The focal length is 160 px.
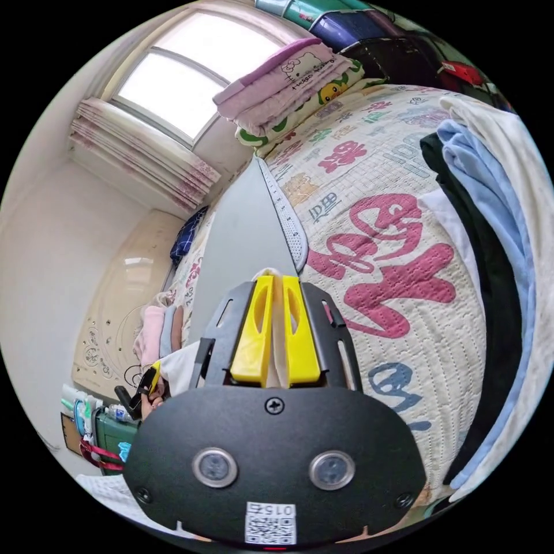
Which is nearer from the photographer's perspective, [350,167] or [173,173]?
[350,167]

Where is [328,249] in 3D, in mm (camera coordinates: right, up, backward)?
(91, 53, -278)

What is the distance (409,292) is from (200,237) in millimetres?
1326

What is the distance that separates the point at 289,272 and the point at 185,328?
24.17 inches

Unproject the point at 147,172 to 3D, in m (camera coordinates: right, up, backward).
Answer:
(-1.467, 1.203, -1.234)

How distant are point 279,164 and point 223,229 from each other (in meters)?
0.408

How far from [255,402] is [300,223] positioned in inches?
14.45

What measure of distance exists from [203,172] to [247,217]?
53.59 inches

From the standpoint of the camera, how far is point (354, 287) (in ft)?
0.730

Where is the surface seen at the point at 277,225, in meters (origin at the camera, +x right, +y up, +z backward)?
(0.000, 0.137, -0.397)

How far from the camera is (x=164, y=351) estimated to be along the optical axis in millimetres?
536

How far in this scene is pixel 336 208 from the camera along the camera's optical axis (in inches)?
11.76

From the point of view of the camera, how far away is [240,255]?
1.501 ft

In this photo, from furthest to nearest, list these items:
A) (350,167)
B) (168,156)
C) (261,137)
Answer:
(168,156), (261,137), (350,167)

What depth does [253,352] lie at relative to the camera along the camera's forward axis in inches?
2.65

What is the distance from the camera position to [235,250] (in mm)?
503

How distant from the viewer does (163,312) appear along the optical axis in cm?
70.8

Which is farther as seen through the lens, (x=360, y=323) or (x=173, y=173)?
(x=173, y=173)

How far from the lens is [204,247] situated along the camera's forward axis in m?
0.922

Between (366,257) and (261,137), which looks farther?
(261,137)

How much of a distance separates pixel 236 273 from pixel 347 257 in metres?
0.288

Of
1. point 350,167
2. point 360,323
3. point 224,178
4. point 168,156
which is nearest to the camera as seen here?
point 360,323

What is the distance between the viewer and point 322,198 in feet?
1.126
